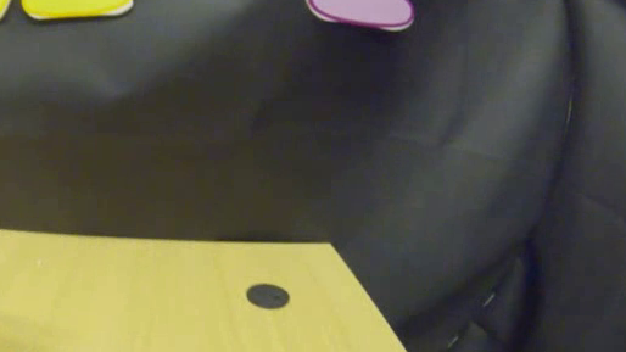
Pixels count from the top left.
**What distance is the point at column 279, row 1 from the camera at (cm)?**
around 45.8 centimeters

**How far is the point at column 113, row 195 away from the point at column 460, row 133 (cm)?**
around 53.0 centimeters

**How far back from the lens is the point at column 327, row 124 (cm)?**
around 53.4 centimeters

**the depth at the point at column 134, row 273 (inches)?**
around 16.3 inches

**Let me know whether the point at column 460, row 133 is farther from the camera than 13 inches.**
yep

